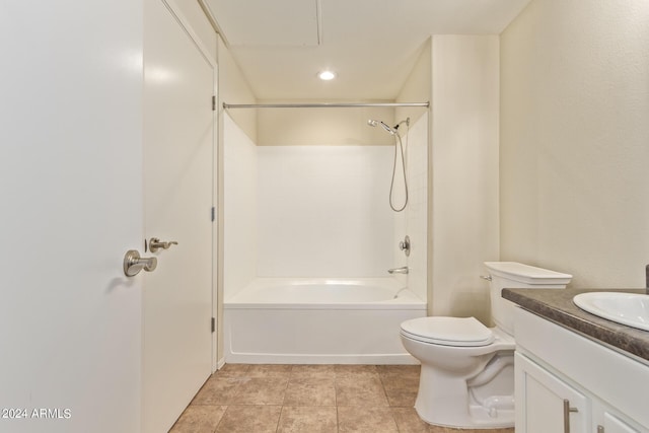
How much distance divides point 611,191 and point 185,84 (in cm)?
206

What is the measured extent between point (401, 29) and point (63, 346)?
2368mm

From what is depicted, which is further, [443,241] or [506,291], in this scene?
[443,241]

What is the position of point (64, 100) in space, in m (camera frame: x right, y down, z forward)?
(-0.55, -0.24, 0.63)

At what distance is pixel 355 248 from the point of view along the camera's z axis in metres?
3.26

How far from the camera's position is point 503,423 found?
158 cm

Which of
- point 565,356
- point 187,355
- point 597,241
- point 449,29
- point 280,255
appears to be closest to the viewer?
point 565,356

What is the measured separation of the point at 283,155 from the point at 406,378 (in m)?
2.39

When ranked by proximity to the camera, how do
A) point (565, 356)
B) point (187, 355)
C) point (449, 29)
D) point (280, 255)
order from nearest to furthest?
1. point (565, 356)
2. point (187, 355)
3. point (449, 29)
4. point (280, 255)

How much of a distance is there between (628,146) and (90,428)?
198cm

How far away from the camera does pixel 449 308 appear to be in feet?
6.93

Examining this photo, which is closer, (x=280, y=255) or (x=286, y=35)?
(x=286, y=35)

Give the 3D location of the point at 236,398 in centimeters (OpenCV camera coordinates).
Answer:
(-53, 109, 180)

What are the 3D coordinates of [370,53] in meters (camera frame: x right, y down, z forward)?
(0.36, -1.28, 2.36)

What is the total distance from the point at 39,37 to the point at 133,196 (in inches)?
16.2

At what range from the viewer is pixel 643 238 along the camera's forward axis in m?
1.14

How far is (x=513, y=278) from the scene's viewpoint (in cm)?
158

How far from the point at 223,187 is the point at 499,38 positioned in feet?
7.27

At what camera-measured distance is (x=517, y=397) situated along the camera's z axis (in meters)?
1.06

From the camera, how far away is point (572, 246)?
4.81 ft

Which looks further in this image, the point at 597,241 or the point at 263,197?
the point at 263,197

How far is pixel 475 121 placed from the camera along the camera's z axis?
2.11 metres

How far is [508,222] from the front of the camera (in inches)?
78.9
